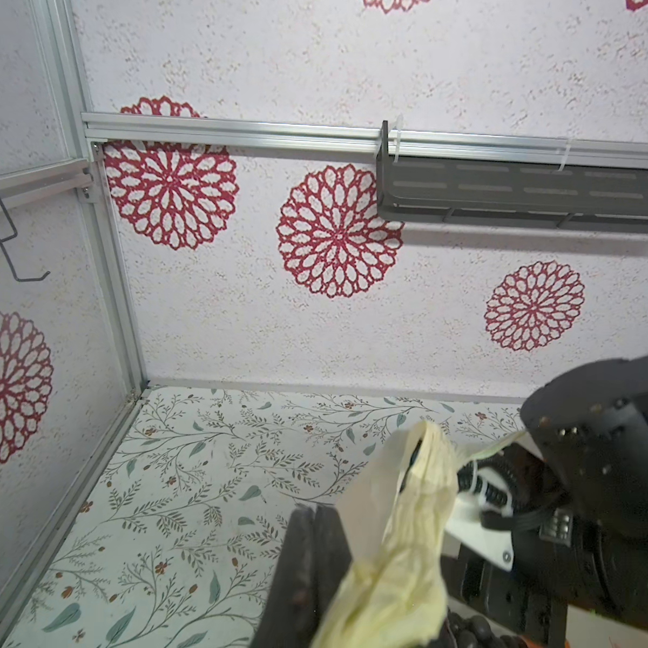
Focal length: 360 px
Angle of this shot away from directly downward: 60°
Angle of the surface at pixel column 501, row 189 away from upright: 60°
